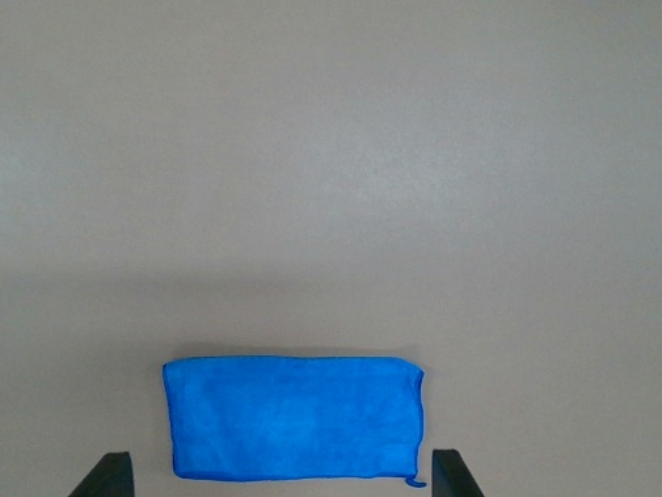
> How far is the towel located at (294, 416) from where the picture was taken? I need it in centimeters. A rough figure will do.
Roughly 58 centimeters
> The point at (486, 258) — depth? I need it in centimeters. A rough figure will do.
Roughly 58 centimeters
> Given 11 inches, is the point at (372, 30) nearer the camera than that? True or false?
False
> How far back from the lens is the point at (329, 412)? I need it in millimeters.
Roughly 583 millimeters
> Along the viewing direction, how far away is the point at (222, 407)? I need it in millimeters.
Roughly 580 millimeters
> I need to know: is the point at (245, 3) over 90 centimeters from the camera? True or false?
False
